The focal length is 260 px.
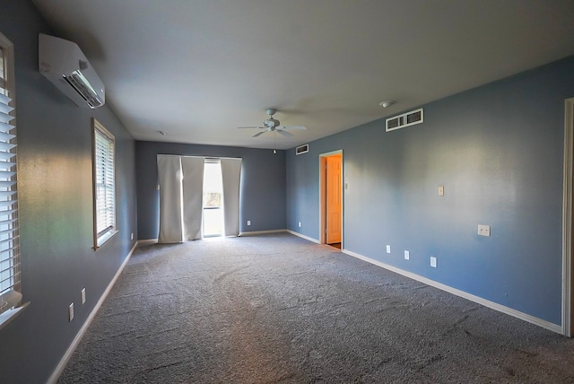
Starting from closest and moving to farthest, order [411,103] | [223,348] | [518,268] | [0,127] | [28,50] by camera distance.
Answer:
[0,127]
[28,50]
[223,348]
[518,268]
[411,103]

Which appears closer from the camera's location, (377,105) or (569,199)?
(569,199)

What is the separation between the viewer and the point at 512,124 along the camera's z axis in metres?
2.62

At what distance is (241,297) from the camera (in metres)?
3.09

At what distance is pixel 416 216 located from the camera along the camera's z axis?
3.67 metres

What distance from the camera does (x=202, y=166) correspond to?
21.4ft

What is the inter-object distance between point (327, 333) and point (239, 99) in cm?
275

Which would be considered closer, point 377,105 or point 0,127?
point 0,127

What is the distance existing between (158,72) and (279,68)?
117 cm

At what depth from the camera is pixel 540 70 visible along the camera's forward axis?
241 cm

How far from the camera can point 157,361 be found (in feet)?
6.40

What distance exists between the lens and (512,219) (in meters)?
2.63

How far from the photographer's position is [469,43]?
2.00 m

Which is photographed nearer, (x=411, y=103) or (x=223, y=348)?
(x=223, y=348)

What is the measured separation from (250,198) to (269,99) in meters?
4.30

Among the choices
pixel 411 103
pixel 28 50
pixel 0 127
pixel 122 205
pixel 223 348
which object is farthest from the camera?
pixel 122 205

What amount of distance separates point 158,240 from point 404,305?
5460mm

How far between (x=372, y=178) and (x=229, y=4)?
11.5 feet

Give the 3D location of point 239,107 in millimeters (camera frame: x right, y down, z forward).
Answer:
(-645, -1161, 3529)

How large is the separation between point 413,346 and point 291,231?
208 inches

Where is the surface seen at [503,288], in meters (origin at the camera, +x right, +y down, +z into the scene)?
(2.27, 1.01, 2.70)

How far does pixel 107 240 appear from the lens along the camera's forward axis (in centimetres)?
311

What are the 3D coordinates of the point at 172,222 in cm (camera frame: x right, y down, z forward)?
(-276, 73, 622)
